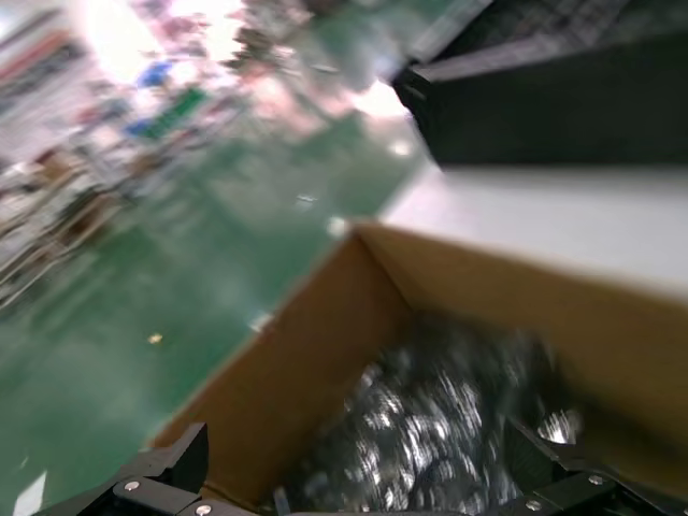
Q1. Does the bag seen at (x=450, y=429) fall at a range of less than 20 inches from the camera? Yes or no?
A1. Yes

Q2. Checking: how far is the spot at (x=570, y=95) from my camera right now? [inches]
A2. 16.2 inches

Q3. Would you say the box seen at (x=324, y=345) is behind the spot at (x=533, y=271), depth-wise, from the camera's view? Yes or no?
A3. Yes

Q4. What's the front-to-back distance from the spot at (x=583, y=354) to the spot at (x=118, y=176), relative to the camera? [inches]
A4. 233.7 inches

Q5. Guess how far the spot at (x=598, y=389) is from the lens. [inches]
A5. 11.2 inches

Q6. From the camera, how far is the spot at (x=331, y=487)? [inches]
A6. 12.6 inches

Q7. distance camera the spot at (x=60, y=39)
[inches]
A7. 249.8 inches

